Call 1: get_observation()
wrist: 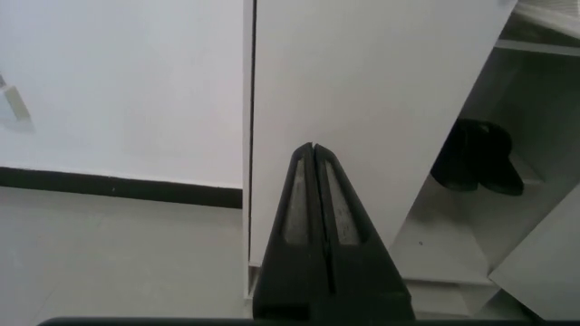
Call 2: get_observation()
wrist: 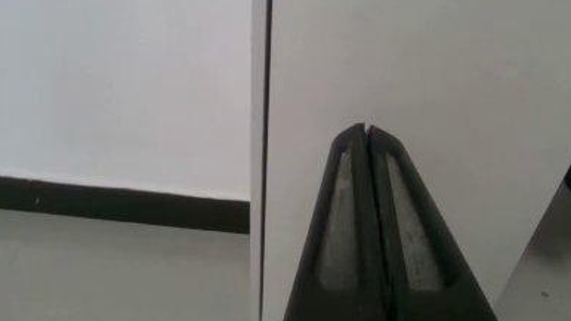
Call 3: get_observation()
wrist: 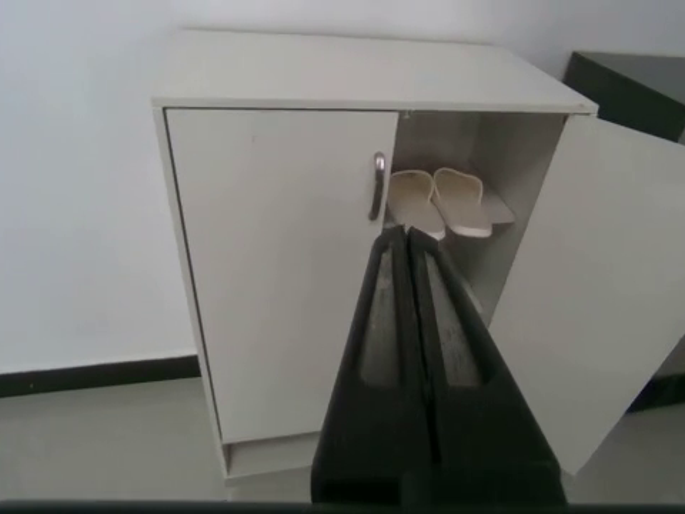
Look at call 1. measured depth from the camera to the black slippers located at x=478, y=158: 49cm
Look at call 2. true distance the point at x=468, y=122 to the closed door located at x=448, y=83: 4cm
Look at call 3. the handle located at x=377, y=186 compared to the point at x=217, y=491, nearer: the handle located at x=377, y=186
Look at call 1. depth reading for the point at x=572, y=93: 45cm
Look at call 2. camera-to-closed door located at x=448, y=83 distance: 32cm
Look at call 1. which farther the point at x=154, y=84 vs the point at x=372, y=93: the point at x=154, y=84
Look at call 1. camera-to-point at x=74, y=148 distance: 72cm
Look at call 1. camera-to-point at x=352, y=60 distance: 30cm
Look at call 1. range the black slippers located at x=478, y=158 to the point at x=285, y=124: 35cm
